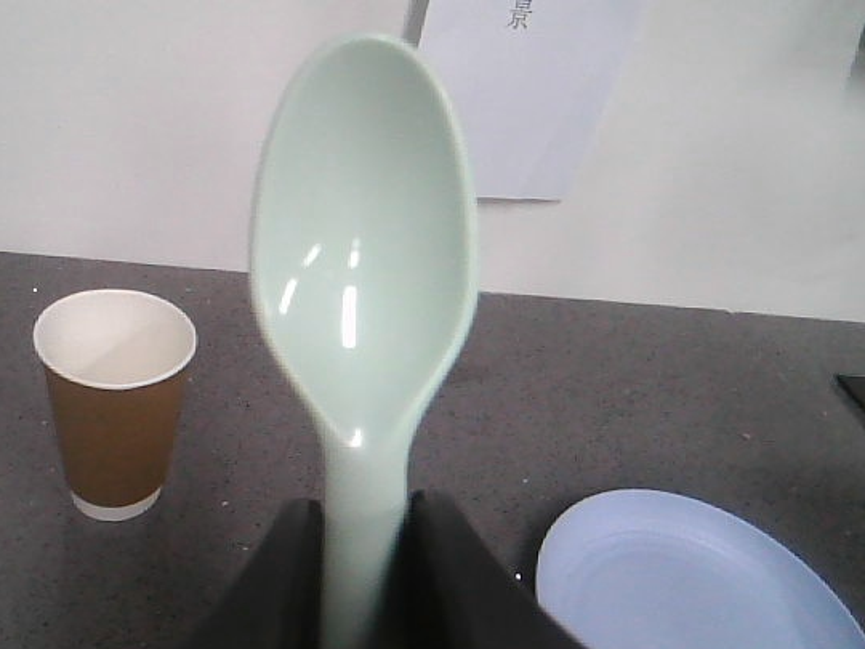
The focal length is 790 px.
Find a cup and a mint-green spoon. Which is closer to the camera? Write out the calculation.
Cup: at (114, 403), depth ~ 42.8 cm
Mint-green spoon: at (366, 258), depth ~ 13.2 cm
Compare the depths: 13.2 < 42.8
Answer: mint-green spoon
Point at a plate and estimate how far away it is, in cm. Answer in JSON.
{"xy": [715, 627], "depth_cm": 52.9}
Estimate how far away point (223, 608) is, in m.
0.086
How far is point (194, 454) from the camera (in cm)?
56.6
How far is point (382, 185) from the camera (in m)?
0.135
